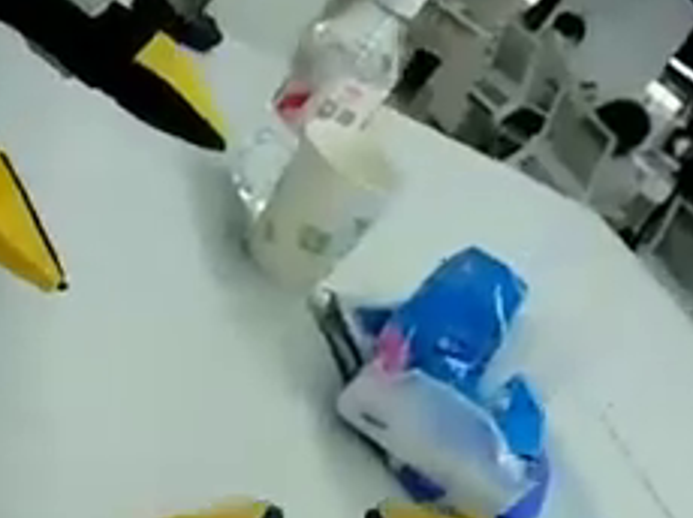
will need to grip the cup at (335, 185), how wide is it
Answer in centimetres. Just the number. 5.6
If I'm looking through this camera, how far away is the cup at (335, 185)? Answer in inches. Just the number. 13.6
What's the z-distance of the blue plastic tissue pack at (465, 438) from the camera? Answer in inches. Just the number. 10.9
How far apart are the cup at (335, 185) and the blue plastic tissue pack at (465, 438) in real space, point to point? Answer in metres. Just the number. 0.149
